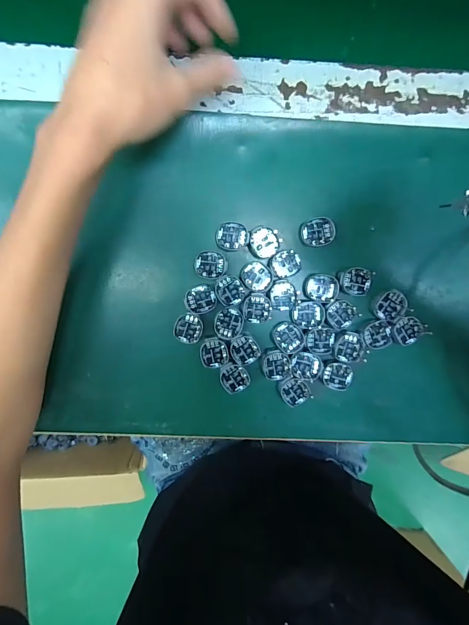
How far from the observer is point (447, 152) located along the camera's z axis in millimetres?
295

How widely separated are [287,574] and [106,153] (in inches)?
12.38

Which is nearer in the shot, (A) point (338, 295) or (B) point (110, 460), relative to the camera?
(A) point (338, 295)

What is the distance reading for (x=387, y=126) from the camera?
28.6 cm

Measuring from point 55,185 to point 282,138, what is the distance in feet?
0.631

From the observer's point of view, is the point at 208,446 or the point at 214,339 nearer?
the point at 214,339

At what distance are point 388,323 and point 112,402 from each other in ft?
0.869

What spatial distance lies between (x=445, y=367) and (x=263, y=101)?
0.298 metres

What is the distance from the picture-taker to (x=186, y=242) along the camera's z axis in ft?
0.997

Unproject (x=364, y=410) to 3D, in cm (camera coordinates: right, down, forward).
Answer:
(12.3, 9.3, 32.3)

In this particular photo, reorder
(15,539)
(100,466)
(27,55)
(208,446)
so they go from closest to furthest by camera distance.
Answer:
(15,539), (27,55), (208,446), (100,466)

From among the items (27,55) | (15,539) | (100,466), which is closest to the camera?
(15,539)

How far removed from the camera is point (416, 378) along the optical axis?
322 millimetres

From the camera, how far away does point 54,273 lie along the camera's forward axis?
0.713ft

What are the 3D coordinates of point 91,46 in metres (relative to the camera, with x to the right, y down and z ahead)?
(-0.083, -0.155, 0.178)

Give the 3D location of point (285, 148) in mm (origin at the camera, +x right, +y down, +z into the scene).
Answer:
(44, -146, 285)

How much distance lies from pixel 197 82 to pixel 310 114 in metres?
0.111

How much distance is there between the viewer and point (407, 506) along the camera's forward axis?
49.82 inches

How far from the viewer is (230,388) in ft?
0.989

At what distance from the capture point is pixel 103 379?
0.303 metres

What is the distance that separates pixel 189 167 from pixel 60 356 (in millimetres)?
210

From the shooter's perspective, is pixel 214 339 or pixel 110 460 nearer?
pixel 214 339

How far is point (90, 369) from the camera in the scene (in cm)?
30.1
